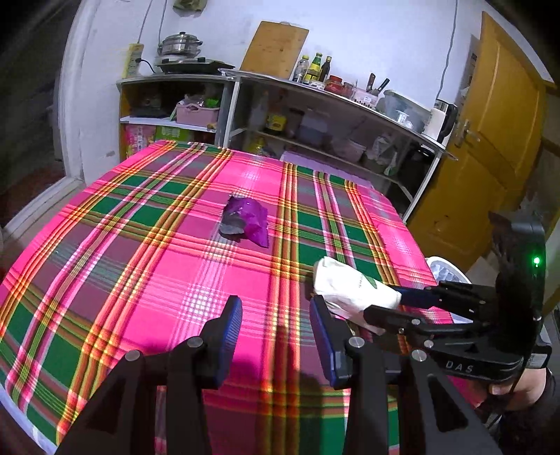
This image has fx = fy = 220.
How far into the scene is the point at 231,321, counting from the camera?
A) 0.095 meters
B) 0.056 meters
A
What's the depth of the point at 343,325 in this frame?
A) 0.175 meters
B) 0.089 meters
B
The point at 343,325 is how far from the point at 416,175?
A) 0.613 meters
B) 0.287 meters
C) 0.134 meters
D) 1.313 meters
D
